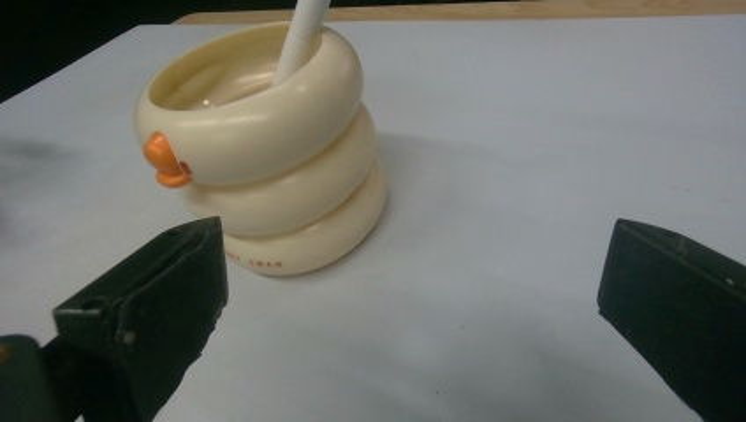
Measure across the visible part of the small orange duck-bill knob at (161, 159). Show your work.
Real size ≈ 1.9 cm
Edges: (148, 143), (182, 185)
Size in pixels = √((182 − 148)² + (185 − 143)²) = 54 px
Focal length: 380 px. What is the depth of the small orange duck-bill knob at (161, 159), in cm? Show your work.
Distance = focal length × real size ÷ size in pixels = 380 × 1.9 ÷ 54 = 13.4 cm
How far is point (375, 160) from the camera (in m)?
0.205
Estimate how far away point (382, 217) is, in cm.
22.3
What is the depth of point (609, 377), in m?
0.144
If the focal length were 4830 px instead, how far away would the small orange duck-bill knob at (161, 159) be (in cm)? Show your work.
Distance = focal length × real size ÷ size in pixels = 4830 × 1.9 ÷ 54 = 169.9 cm
